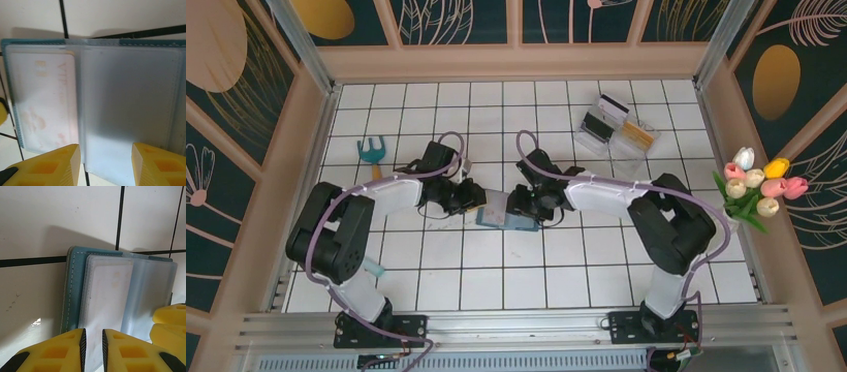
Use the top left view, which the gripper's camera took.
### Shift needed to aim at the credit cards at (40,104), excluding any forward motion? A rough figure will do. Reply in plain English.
53 mm left and 9 mm up in the end effector's frame.

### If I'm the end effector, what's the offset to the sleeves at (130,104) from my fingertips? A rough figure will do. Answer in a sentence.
The fingertips need to go 14 mm right, 26 mm up and 12 mm forward.

